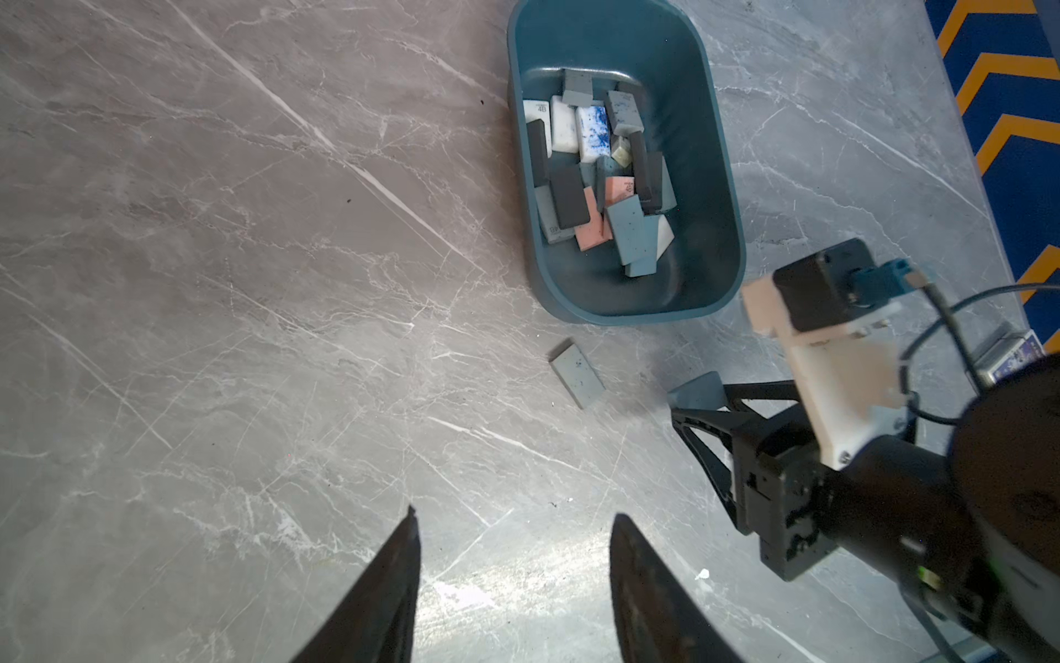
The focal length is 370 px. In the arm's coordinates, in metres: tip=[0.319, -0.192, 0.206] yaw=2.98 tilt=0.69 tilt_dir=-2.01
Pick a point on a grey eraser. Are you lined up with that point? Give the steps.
Grey eraser: at (572, 367)
Going straight down, the gripper lands at: (461, 448)
Offset right in the image: about 0.085 m
Offset up in the image: about 0.057 m
Image right, in the arm's axes = (cos(yaw), sin(yaw)) = (cos(2.98), sin(2.98)) = (-0.987, 0.161)
Image up, in the arm's axes = (-sin(yaw), cos(yaw)) = (-0.161, -0.987)
Move = offset right * image right + offset up * image up = 0.085 * (-0.987, 0.161) + 0.057 * (-0.161, -0.987) = (-0.093, -0.043) m
Goal = tip + move = (0.319, -0.192) + (-0.093, -0.043) = (0.226, -0.235) m
Length of the move = sqrt((-0.093)^2 + (-0.043)^2) = 0.102 m
Lined up (within 0.02 m)? 0.102 >= 0.02, so no
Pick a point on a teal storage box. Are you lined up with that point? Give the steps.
Teal storage box: at (627, 40)
Going straight down, the gripper lands at: (461, 448)
Offset right in the image: about 0.131 m
Offset up in the image: about 0.319 m
Image right, in the arm's axes = (cos(yaw), sin(yaw)) = (cos(2.98), sin(2.98)) = (-0.987, 0.161)
Image up, in the arm's axes = (-sin(yaw), cos(yaw)) = (-0.161, -0.987)
Move = offset right * image right + offset up * image up = 0.131 * (-0.987, 0.161) + 0.319 * (-0.161, -0.987) = (-0.181, -0.294) m
Goal = tip + move = (0.319, -0.192) + (-0.181, -0.294) = (0.138, -0.486) m
Length of the move = sqrt((-0.181)^2 + (-0.294)^2) = 0.345 m
Lined up (within 0.02 m)? 0.345 >= 0.02, so no
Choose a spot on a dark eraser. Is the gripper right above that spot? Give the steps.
Dark eraser: at (542, 155)
Going straight down, the gripper lands at: (461, 448)
Offset right in the image: about 0.056 m
Offset up in the image: about 0.212 m
Image right, in the arm's axes = (cos(yaw), sin(yaw)) = (cos(2.98), sin(2.98)) = (-0.987, 0.161)
Image up, in the arm's axes = (-sin(yaw), cos(yaw)) = (-0.161, -0.987)
Move = offset right * image right + offset up * image up = 0.056 * (-0.987, 0.161) + 0.212 * (-0.161, -0.987) = (-0.089, -0.200) m
Goal = tip + move = (0.319, -0.192) + (-0.089, -0.200) = (0.230, -0.392) m
Length of the move = sqrt((-0.089)^2 + (-0.200)^2) = 0.219 m
Lined up (within 0.02 m)? 0.219 >= 0.02, so no
